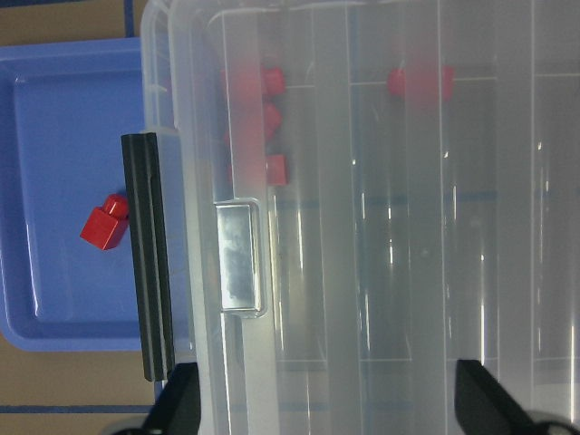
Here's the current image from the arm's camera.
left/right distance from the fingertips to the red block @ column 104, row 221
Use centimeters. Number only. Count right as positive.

-21.5

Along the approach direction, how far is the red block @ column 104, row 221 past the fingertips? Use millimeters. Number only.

291

